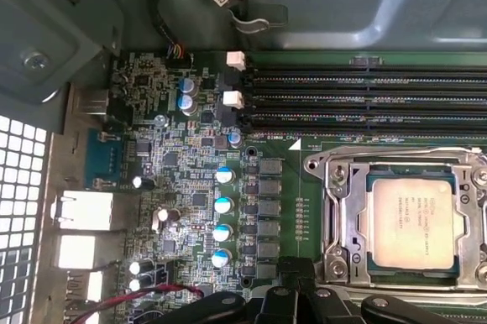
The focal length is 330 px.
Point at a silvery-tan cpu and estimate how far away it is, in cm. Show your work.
Position in the image: (413, 221)
Edge pixels: (411, 178), (411, 269)
Size in pixels = 269 - 178 = 91 px
Physical size ≈ 4.3 cm
Distance from the camera = focal length · physical size / size in pixels = 330 · 4.3 / 91 = 15.6 cm
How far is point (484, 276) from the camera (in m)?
0.153
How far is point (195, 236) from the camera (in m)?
0.170
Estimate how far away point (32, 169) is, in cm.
13.4
